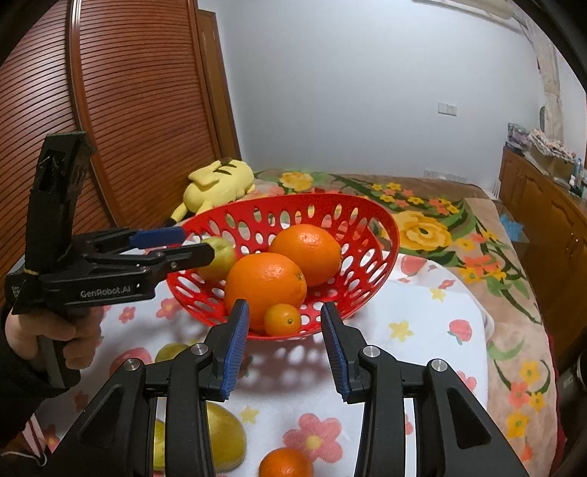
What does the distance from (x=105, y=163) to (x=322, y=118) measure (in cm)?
171.4

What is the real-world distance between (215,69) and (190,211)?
1539mm

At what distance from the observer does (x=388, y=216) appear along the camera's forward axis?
234 mm

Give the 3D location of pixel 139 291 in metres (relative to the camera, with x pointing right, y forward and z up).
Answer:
(-0.091, 0.113, -0.031)

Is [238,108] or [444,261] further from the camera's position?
[238,108]

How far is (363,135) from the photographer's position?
1789 mm

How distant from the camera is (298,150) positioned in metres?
2.095

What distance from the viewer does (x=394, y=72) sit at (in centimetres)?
135.2

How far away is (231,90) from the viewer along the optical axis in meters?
1.910

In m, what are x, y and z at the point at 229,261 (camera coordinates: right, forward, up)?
(-0.069, 0.246, -0.025)

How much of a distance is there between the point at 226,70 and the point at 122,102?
1.614 m

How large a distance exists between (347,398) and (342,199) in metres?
0.270

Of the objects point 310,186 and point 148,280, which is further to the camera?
point 310,186

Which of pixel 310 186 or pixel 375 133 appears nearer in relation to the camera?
pixel 310 186

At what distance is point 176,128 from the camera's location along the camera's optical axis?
919 millimetres

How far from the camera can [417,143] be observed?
164.5cm

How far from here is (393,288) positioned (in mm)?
284

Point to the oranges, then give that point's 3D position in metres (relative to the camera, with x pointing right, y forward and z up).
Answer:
(266,286), at (-0.025, 0.207, -0.044)
